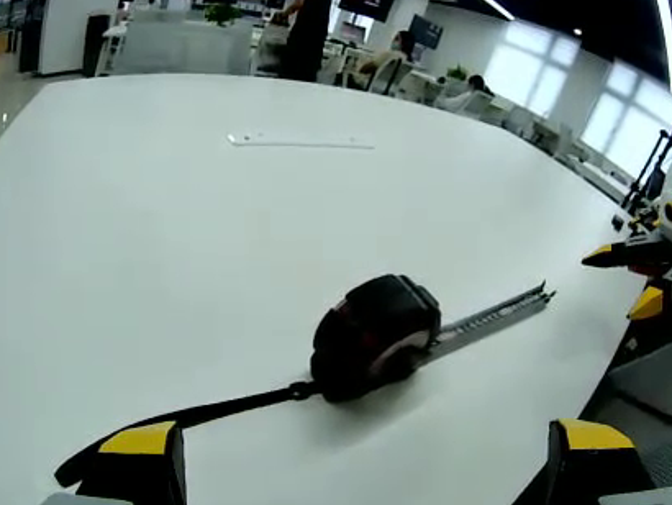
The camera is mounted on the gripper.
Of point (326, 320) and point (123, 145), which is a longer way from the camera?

point (123, 145)

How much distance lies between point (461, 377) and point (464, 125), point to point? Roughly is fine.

approximately 137 cm

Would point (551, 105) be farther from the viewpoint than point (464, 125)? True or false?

true

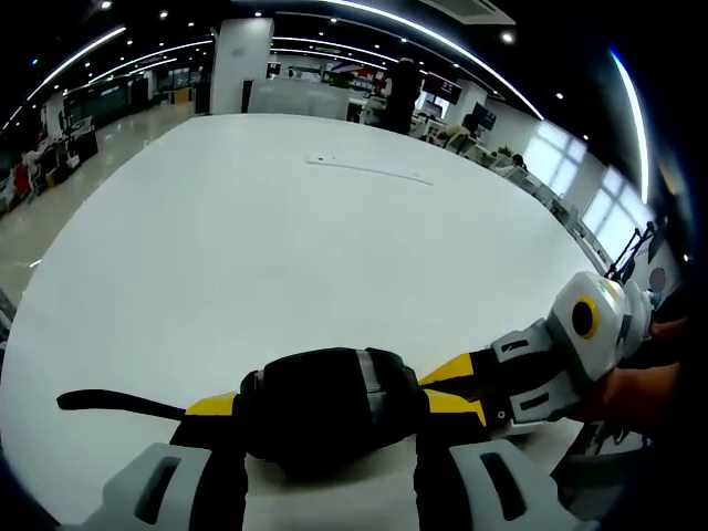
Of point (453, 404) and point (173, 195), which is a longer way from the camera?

point (173, 195)

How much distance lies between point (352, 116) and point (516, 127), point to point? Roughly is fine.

approximately 414 cm

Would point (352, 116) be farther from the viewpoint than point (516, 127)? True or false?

false

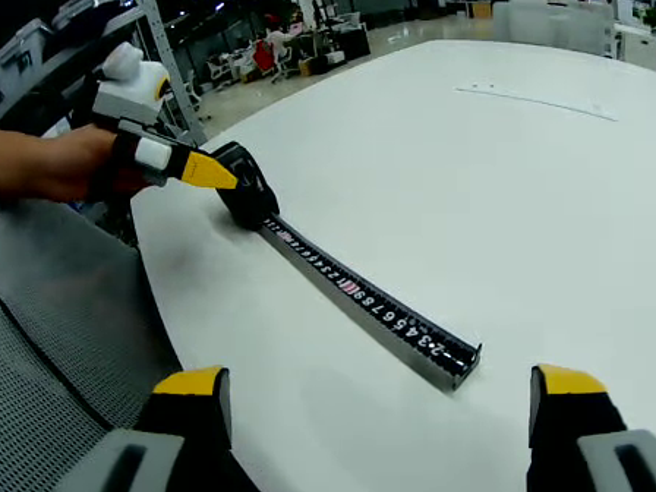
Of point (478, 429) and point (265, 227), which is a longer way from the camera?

point (265, 227)

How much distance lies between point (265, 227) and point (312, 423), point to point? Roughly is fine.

approximately 19 cm

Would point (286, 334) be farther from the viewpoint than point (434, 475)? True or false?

true

